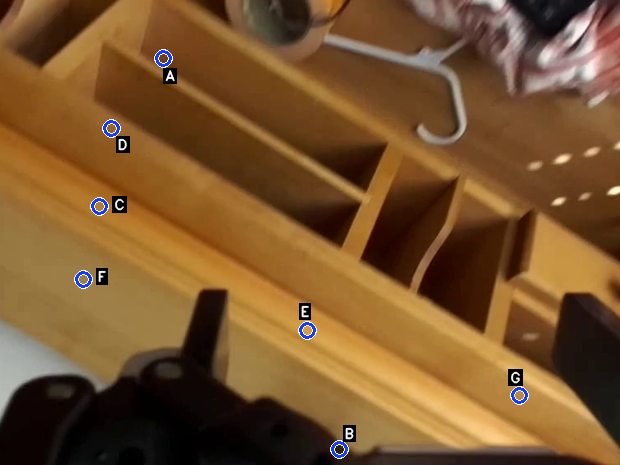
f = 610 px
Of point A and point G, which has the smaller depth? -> Point G
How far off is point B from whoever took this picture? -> About 0.088 meters
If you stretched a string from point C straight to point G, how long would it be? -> About 0.309 meters
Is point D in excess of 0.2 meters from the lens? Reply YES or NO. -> YES
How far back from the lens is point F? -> About 0.423 meters
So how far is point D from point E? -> About 0.180 meters
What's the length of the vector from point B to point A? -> About 0.566 meters
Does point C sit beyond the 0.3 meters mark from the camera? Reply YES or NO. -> YES
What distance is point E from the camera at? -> About 0.392 meters
